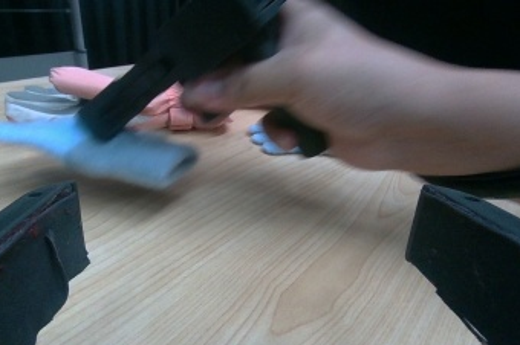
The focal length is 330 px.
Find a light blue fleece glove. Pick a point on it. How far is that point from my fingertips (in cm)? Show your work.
Where the fingertips would meet: at (242, 205), depth ~ 11.4 cm
Light blue fleece glove: at (138, 159), depth ~ 20.3 cm
Forward = object depth - fingertip depth = 20.3 - 11.4 = 8.9 cm
Right of the fingertips ~ -5.6 cm
Down from the fingertips ~ -2.2 cm
Straight-line distance = sqrt(forward**2 + right**2 + down**2) = sqrt(8.9**2 + (-5.6)**2 + (-2.2)**2) = 10.7 cm
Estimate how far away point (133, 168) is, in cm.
20.1
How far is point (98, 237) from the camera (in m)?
0.194
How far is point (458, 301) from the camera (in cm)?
7.4
